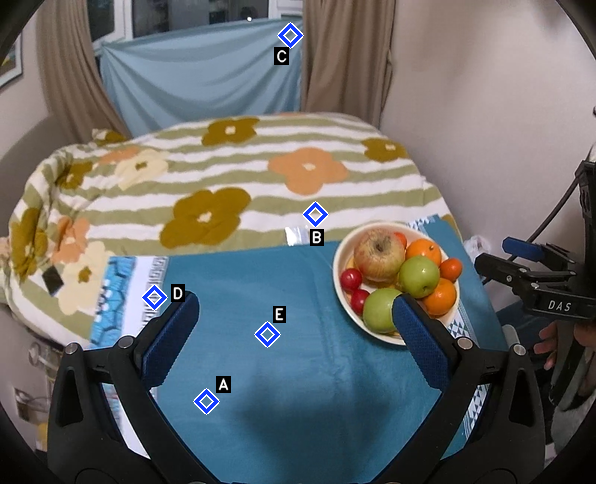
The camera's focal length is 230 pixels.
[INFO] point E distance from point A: 120 mm
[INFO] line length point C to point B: 1162 mm
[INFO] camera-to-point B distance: 680 mm
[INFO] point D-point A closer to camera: Point A
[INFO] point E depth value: 263 mm
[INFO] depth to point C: 1012 mm
